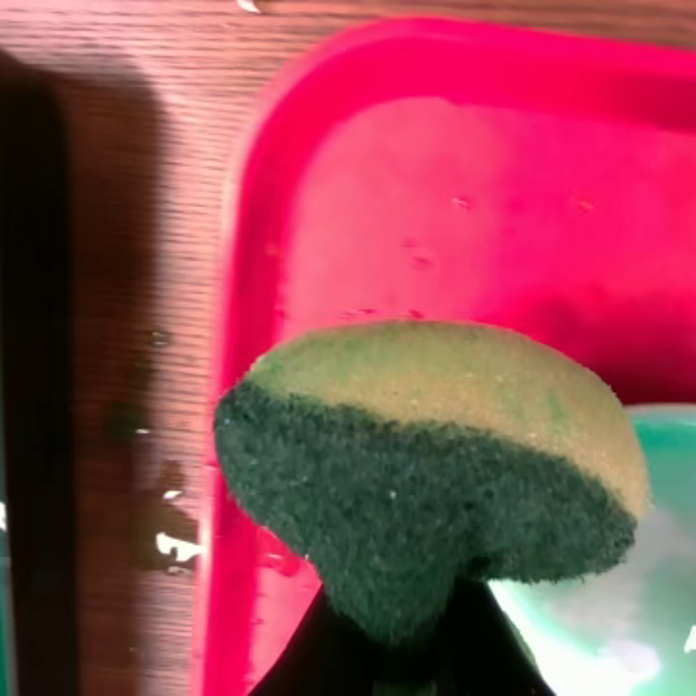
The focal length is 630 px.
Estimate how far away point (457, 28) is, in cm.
14.3
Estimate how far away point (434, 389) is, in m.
0.074
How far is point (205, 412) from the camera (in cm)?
19.0
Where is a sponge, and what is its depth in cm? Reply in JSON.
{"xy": [432, 455], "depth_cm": 7.1}
